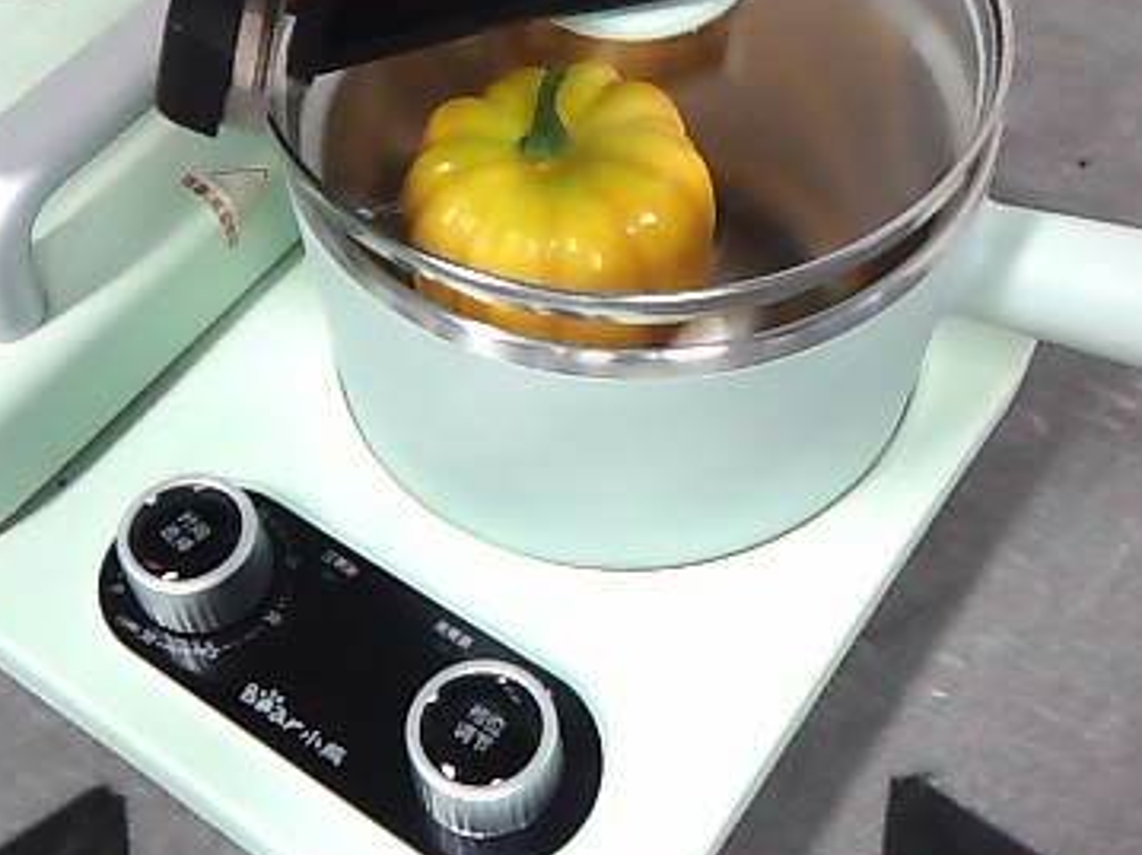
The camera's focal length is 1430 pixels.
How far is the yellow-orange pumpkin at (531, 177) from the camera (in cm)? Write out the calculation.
Actual size ≈ 7.4 cm
Edges: (408, 177), (707, 177)
Apparent size = 707 - 408 = 299 px
Distance from the camera = focal length * actual size / apparent size = 1430 * 7.4 / 299 = 35.4 cm
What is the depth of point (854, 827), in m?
0.365
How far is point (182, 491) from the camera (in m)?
0.340
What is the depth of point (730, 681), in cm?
32.8
